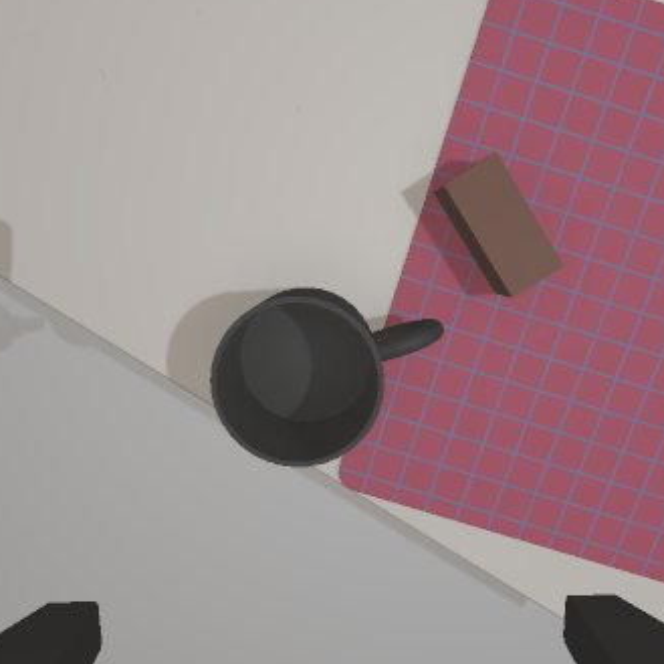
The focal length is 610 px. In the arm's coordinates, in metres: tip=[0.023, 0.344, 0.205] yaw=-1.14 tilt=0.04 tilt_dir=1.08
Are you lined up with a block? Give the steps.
Block: pixel (499, 227)
Going straight down, the gripper lands at: (339, 352)
Error right in the picture ≈ 0.085 m
Error up in the picture ≈ 0.071 m
Picture right, in the arm's axes = (cos(yaw), sin(yaw)) = (cos(-1.14), sin(-1.14)) = (0.418, -0.909)
Picture up, in the arm's axes = (-sin(yaw), cos(yaw)) = (0.909, 0.418)
Move = error right × picture right + error up × picture up = 0.085 × (0.418, -0.909) + 0.071 × (0.909, 0.418) = (0.100, -0.048) m
New position = tip + move = (0.023, 0.344) + (0.100, -0.048) = (0.123, 0.296) m
Distance to move = √(0.100² + (-0.048)²) = 0.111 m
Lined up (within 0.02 m)? 0.111 ≥ 0.02, so no
